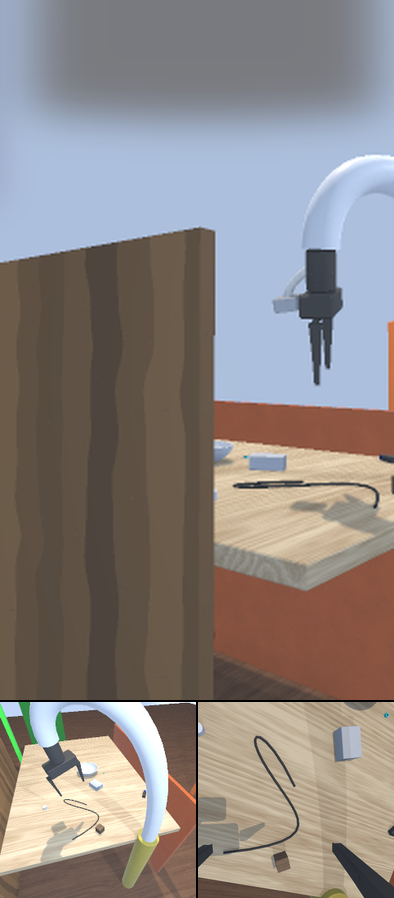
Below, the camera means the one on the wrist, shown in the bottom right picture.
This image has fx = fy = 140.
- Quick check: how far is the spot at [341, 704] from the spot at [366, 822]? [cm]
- 31 cm.
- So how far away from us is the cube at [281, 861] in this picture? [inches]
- 12 in.
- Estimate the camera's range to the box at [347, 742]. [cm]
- 32 cm.
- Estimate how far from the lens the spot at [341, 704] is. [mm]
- 334 mm.
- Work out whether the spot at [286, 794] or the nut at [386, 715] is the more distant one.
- The nut at [386, 715].
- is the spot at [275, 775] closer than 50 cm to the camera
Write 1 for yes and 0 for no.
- 1
